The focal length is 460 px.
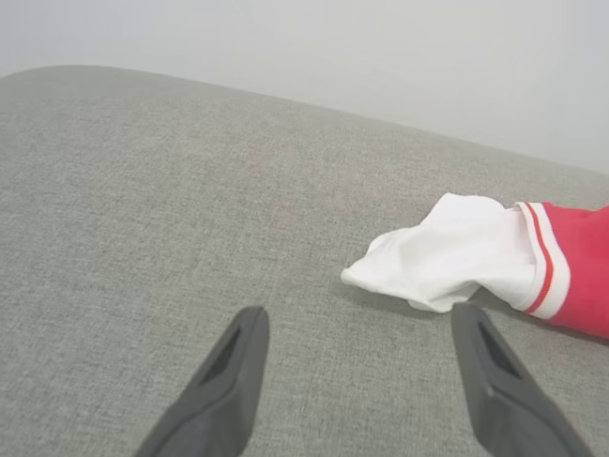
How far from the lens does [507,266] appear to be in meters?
0.217

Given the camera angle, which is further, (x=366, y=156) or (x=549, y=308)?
(x=366, y=156)

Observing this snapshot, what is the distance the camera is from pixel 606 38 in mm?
533

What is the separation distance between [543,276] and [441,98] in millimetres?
456

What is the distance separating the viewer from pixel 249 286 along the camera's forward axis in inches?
9.23

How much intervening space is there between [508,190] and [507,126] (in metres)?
0.338

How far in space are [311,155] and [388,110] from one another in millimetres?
329

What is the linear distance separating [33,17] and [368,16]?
0.438 metres

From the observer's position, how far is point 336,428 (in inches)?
7.20

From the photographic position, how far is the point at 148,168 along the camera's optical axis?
1.027ft

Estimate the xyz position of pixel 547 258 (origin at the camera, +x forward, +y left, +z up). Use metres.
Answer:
(0.217, -0.121, -0.015)

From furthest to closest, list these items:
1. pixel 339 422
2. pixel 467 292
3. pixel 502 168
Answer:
pixel 502 168 > pixel 467 292 > pixel 339 422

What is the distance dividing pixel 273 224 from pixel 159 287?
73 mm

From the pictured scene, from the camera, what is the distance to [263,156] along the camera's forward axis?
0.338 meters

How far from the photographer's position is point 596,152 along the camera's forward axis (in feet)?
2.022

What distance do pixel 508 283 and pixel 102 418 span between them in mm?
183

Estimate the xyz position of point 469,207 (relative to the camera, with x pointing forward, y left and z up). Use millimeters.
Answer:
(262, -97, 12)

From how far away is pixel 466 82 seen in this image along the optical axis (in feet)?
1.956

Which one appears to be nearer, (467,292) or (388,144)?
(467,292)

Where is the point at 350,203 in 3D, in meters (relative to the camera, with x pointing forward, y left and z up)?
(0.297, -0.030, 0.017)

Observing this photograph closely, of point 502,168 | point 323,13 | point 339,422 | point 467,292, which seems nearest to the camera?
point 339,422

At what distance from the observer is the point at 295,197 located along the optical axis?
0.298 metres
